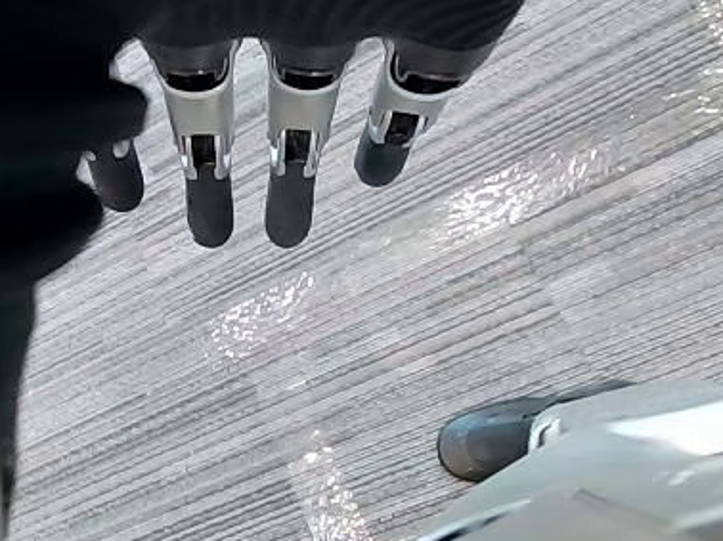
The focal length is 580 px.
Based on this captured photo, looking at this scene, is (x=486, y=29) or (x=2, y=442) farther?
(x=486, y=29)

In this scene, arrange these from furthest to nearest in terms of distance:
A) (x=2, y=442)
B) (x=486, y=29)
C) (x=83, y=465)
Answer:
(x=83, y=465) > (x=486, y=29) > (x=2, y=442)

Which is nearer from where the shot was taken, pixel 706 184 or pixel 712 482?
pixel 712 482

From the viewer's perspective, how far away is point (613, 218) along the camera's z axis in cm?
56.2

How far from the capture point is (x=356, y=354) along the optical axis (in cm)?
58.0

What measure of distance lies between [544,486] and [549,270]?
1.140ft

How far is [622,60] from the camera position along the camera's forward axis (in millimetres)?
578

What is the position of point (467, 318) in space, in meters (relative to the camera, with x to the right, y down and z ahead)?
(0.095, 0.044, 0.567)

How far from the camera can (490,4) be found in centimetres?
8.6

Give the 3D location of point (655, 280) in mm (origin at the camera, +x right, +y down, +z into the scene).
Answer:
(245, 7, 551)

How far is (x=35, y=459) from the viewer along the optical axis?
63.9cm

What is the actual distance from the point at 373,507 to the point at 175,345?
0.262 meters

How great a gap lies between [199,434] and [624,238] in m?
0.450

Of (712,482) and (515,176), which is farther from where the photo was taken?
(515,176)

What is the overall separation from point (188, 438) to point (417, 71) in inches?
22.27

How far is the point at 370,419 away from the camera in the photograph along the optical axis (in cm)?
57.1

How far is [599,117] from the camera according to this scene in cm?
57.4

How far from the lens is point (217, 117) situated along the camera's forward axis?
13.7 centimetres

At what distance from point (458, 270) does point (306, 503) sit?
10.65 inches

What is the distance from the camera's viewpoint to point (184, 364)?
61.1 centimetres

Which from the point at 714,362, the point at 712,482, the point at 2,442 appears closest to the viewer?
the point at 2,442

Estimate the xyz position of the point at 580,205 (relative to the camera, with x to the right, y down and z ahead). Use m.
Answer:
(0.193, -0.060, 0.568)

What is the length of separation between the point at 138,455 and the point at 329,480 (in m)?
0.216
